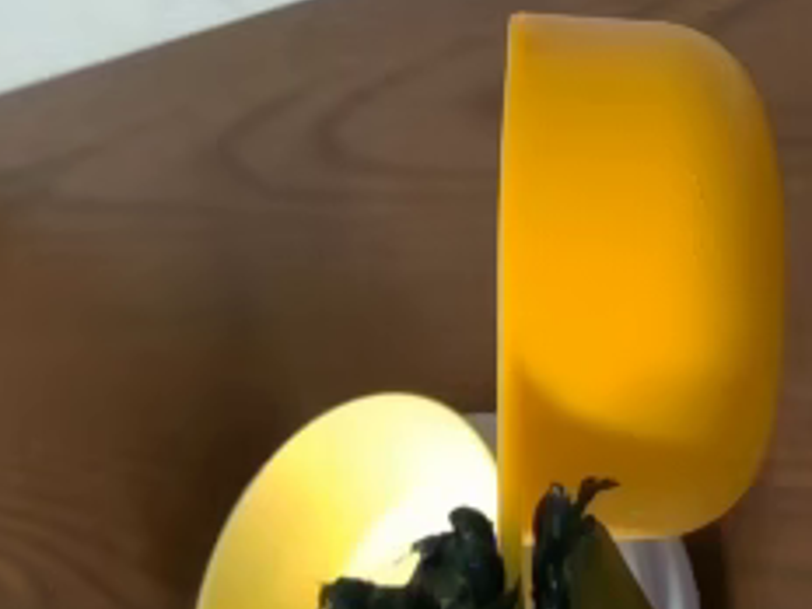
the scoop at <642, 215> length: 2 inches
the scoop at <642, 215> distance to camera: 4 inches
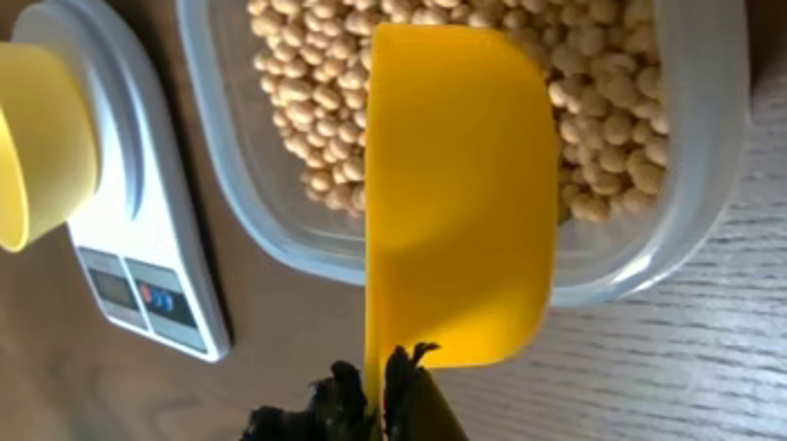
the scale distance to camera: 17 inches
